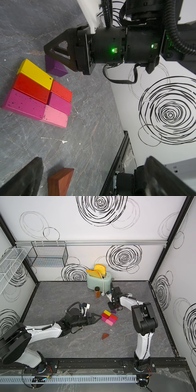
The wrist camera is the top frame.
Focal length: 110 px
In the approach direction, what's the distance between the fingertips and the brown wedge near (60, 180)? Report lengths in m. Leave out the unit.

0.046

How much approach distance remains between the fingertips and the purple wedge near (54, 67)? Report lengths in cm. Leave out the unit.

17.3

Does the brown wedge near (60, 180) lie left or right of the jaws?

left

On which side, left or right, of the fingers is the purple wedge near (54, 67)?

left

